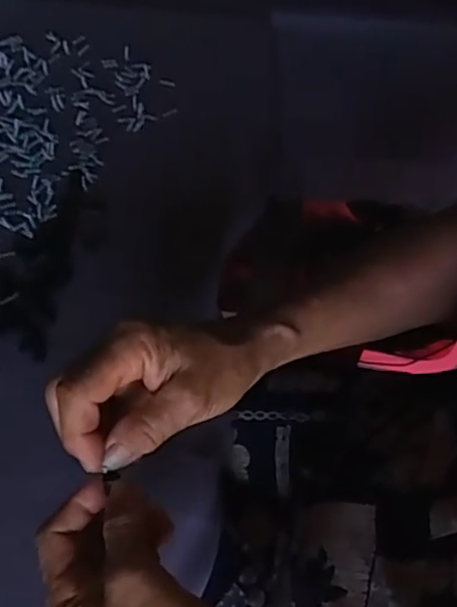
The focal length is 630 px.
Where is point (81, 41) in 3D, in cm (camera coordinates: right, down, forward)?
(-13.5, -24.0, 64.9)

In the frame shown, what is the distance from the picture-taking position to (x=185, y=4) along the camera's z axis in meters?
0.665

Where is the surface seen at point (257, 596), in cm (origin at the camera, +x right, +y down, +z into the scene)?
(2.2, 22.6, 45.5)

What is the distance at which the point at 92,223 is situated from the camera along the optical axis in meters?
0.531

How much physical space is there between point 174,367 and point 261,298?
0.637 m

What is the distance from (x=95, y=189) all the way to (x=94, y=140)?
56mm

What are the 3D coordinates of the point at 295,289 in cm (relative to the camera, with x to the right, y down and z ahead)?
(10.5, -1.4, 96.1)

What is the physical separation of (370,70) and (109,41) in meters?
0.258

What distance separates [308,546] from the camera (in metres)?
0.413

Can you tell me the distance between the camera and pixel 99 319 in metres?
0.491

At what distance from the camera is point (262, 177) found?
0.638 meters

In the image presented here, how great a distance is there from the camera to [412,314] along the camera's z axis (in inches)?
17.01

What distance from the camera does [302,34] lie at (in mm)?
670

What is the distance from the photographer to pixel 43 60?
25.25 inches

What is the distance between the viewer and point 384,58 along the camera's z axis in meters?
0.664

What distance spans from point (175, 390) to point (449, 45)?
512mm

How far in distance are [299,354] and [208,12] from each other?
41.5 cm
